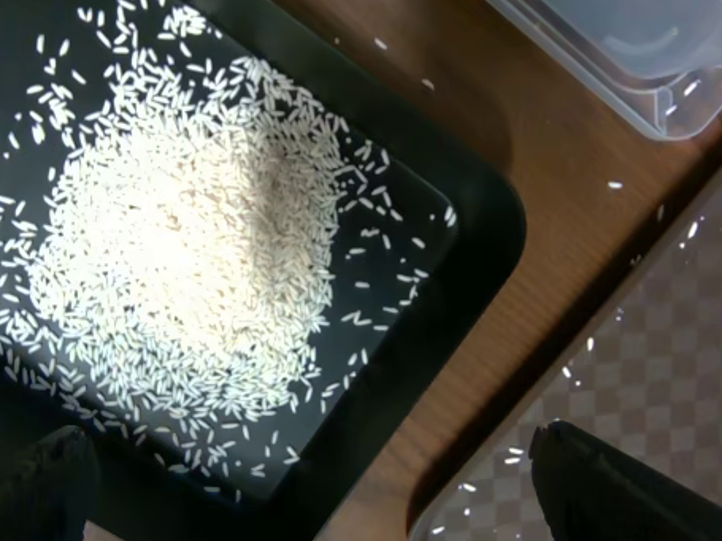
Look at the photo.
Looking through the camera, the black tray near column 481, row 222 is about 218mm away.
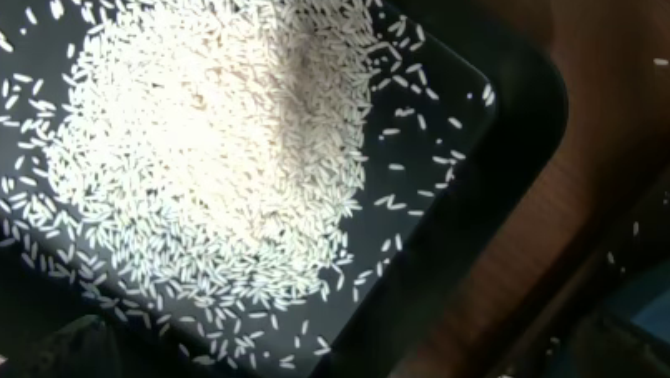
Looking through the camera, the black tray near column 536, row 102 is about 198mm away.
